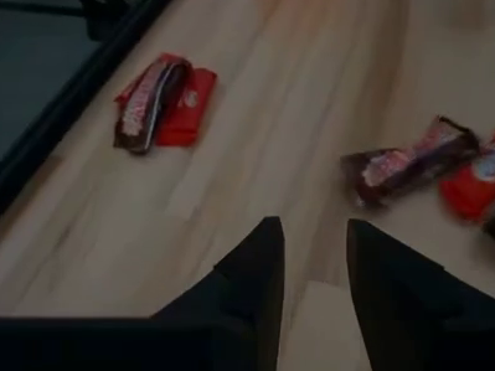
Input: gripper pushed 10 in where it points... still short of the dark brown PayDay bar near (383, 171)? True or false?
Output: false
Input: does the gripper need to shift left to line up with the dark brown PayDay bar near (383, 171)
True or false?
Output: false
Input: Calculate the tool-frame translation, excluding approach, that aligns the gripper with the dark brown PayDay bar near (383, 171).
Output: right: 2.3 in / down: 1.5 in
